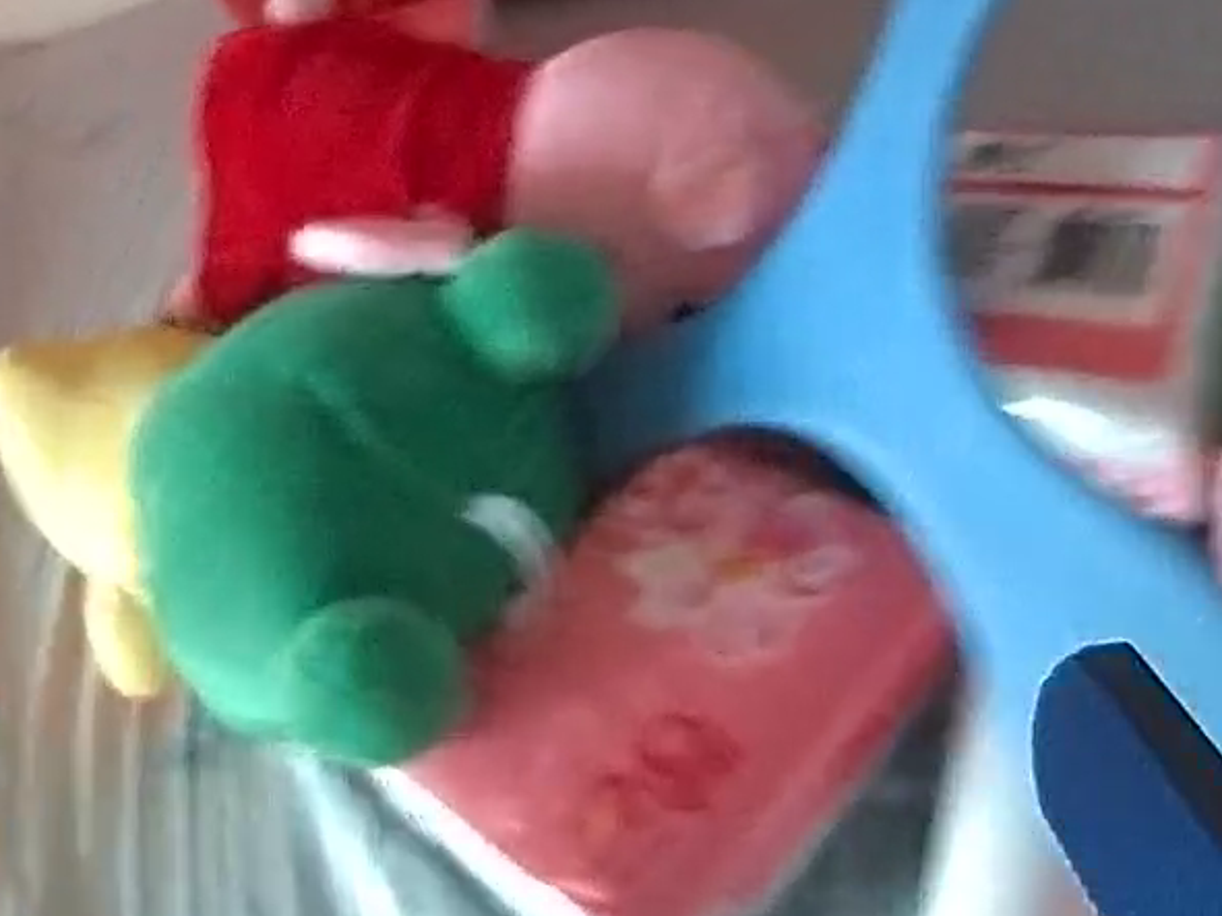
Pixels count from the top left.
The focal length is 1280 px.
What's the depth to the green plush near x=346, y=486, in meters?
~0.260 meters
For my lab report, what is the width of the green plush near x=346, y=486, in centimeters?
~10.2 centimeters
